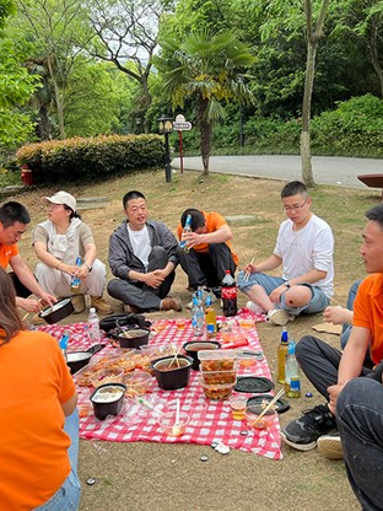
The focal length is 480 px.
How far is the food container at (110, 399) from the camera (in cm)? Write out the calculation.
Opposite edges: (105, 383), (105, 419)
Real size ≈ 23.9 cm
Apparent size = 419 − 383 = 36 px
Depth = focal length × real size ÷ apparent size = 480 × 23.9 ÷ 36 = 318.7 cm
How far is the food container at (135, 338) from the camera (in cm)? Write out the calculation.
Opposite edges: (116, 337), (149, 337)
Real size ≈ 27.9 cm
Apparent size = 149 − 116 = 33 px
Depth = focal length × real size ÷ apparent size = 480 × 27.9 ÷ 33 = 405.8 cm
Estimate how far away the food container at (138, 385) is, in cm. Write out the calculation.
Opposite edges: (123, 381), (153, 381)
Real size ≈ 22.8 cm
Apparent size = 153 − 123 = 30 px
Depth = focal length × real size ÷ apparent size = 480 × 22.8 ÷ 30 = 364.8 cm
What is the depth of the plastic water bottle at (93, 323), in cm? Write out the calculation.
Opposite edges: (91, 307), (95, 343)
Real size ≈ 33.9 cm
Apparent size = √((95 − 91)² + (343 − 307)²) = 36 px
Depth = focal length × real size ÷ apparent size = 480 × 33.9 ÷ 36 = 452.0 cm
